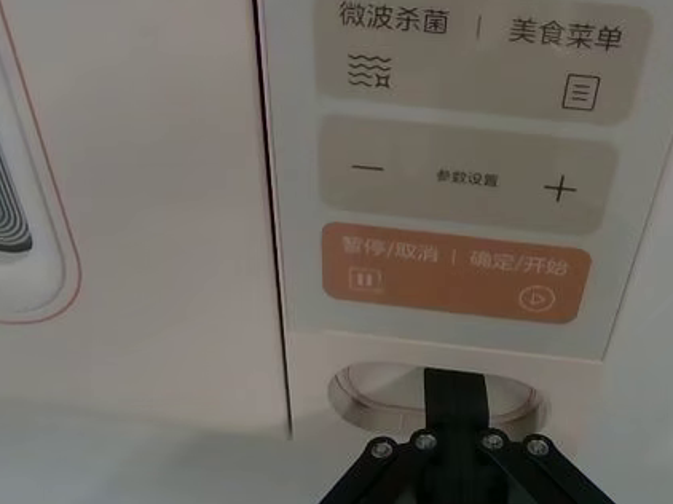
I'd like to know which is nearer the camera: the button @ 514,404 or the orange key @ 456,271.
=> orange key
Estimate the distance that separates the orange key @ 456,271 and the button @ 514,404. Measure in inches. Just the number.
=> 2.2
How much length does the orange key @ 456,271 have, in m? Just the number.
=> 0.058
